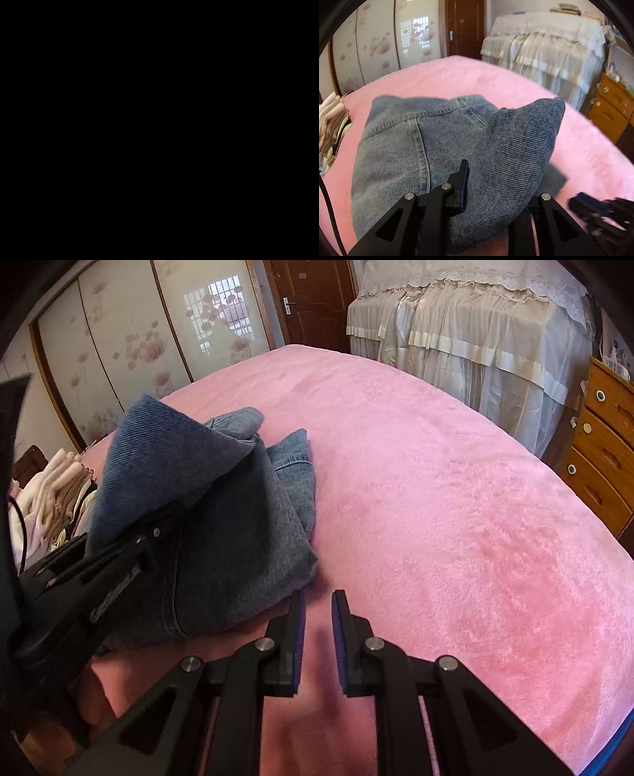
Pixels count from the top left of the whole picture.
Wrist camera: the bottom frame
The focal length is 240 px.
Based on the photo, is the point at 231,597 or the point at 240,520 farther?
the point at 240,520

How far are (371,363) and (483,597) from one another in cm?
57.0

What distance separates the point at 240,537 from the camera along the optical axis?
15.3 centimetres

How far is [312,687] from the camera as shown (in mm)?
120

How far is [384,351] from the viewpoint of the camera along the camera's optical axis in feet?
3.359

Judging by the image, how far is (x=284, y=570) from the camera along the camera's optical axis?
0.136 m

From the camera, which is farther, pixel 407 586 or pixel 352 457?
pixel 352 457

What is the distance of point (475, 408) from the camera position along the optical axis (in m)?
0.726

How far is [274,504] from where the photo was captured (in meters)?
0.161

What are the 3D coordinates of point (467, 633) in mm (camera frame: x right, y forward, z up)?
(92, 120, -62)

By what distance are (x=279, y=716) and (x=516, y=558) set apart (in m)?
0.195

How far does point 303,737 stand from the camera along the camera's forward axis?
10.0 centimetres

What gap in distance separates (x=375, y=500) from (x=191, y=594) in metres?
0.160

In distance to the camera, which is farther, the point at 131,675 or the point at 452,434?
the point at 452,434

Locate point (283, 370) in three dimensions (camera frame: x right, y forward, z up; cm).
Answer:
(-10.1, 59.5, 47.8)

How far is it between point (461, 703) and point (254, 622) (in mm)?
130

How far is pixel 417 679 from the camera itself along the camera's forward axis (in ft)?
0.201
